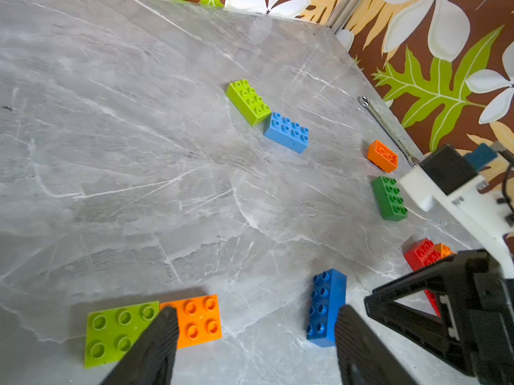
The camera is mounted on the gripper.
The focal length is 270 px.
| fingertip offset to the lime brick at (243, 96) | Left 1.7 centimeters, up 0.8 centimeters, forward 31.4 centimeters. |
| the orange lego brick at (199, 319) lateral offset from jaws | Left 4.6 centimeters. |
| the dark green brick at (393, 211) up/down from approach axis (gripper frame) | Down 14.1 centimeters. |
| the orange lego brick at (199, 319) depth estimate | 21.5 centimeters. |
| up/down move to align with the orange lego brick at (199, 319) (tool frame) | Down 10.9 centimeters. |
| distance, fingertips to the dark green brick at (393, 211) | 36.6 centimeters. |
